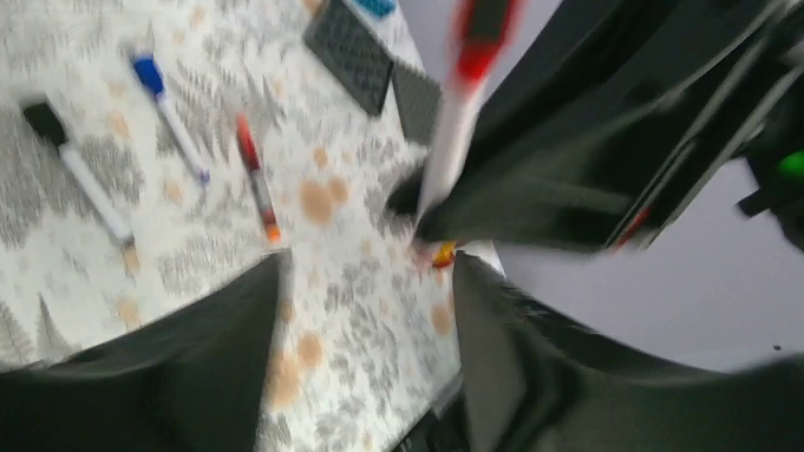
gripper lateral delta to the red pen @ <247, 146> (inches; positive means right) = -4
L/R of the blue-ended pen @ <143, 61> w.r.t. gripper = left
end effector to the blue-ended pen @ <143, 61> axial (inches) = 9
